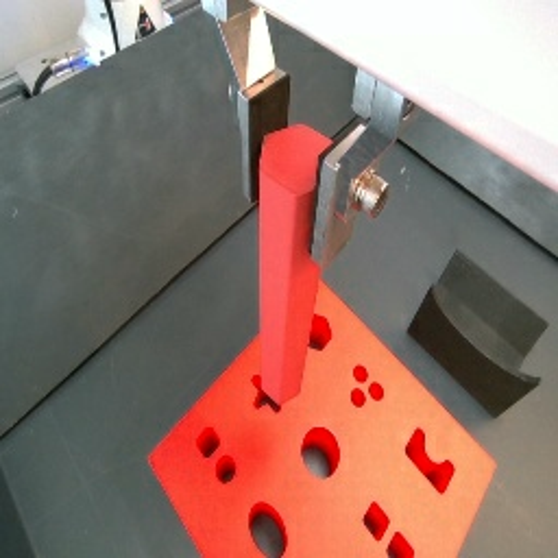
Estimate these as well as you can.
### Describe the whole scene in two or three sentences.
A metal two-fingered gripper holds a long red peg over a flat red board with holes of various shapes. A dark, curved block sits on the grey surface to the right of the board. Part of some white equipment with a cable is visible in the top left corner.

### Is distance camera to point <306, 386> smaller than 50 cm? Return a boolean.
True

### whats closer to the camera point <40, 517> or point <419, 225>
Tell me briefly.
Closer: point <40, 517>

### Distance of the red block at pixel <328, 447> from the lens? I need it in centimeters. Answer in a sentence.
The depth is 34.5 cm.

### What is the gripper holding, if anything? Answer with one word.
Peg

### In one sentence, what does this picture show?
A robot gripper holds a red peg above a red board with differently shaped holes, on a dark grey surface.

### Looking at this photo, what's the depth of point <482, 238>? I need it in centimeters. Tell me briefly.
About 50.3 cm.

